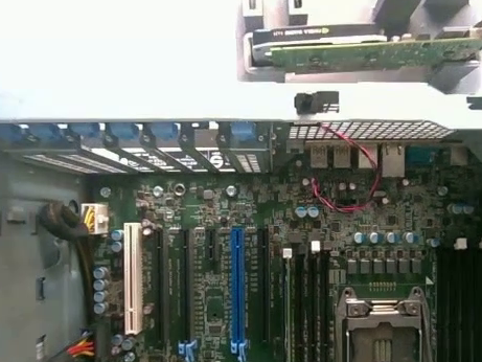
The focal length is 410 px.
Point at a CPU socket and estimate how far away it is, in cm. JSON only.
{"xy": [383, 337], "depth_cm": 33.5}
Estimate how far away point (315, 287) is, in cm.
33.5
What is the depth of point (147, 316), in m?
0.333
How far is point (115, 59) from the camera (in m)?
0.337
